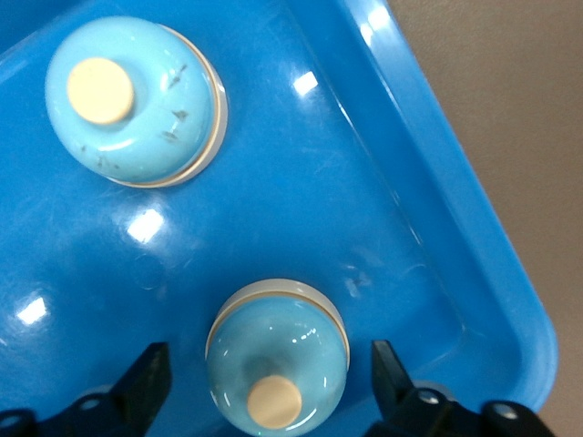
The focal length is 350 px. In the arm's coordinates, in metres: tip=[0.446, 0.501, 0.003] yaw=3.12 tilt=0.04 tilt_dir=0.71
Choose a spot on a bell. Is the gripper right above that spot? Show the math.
Bell: at (276, 356)
Going straight down, the gripper lands at: (270, 348)
Offset right in the picture ≈ 0.006 m
Offset up in the picture ≈ 0.013 m (measured parallel to the ground, though from here the point appears below the landing spot)
Picture right, in the arm's axes = (cos(yaw), sin(yaw)) = (cos(3.12), sin(3.12)) = (-1.000, 0.022)
Picture up, in the arm's axes = (-sin(yaw), cos(yaw)) = (-0.022, -1.000)
Move = offset right × picture right + offset up × picture up = 0.006 × (-1.000, 0.022) + 0.013 × (-0.022, -1.000) = (-0.006, -0.013) m
Target = tip + move = (0.446, 0.501) + (-0.006, -0.013) = (0.440, 0.488) m
Length of the move = √((-0.006)² + (-0.013)²) = 0.014 m
Lined up (within 0.02 m)? 0.014 < 0.02, so yes
